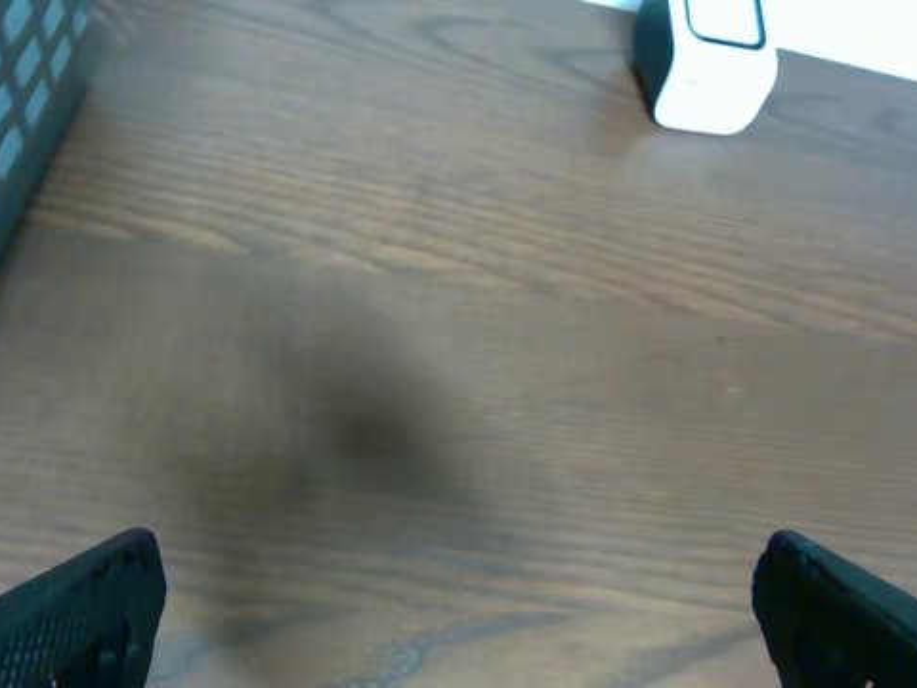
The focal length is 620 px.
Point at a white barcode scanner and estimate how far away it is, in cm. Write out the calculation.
Position in the image: (705, 50)
Edge pixels: (637, 67), (776, 67)
Apparent size = 776 - 637 = 139 px
Actual size ≈ 10.5 cm
Distance = focal length × actual size / apparent size = 620 × 10.5 / 139 = 46.8 cm
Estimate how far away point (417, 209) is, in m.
0.391
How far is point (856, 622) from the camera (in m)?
0.072
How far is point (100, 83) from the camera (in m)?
0.387
